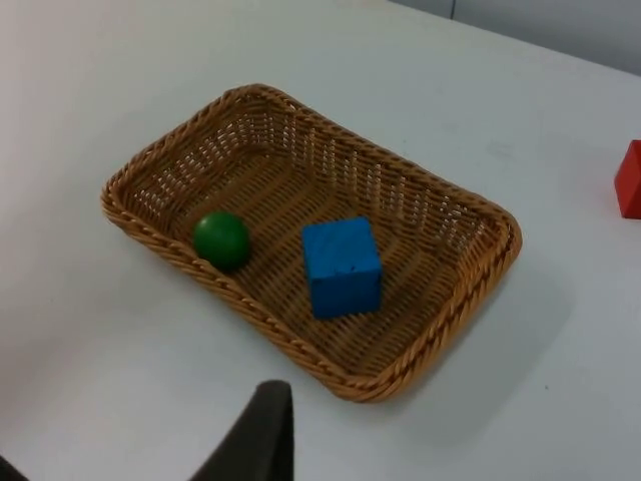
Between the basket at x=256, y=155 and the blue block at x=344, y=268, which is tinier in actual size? the blue block
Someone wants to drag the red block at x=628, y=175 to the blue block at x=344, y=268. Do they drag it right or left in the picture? left
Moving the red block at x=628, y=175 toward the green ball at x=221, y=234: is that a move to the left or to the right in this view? left
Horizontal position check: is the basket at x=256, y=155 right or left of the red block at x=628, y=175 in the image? left
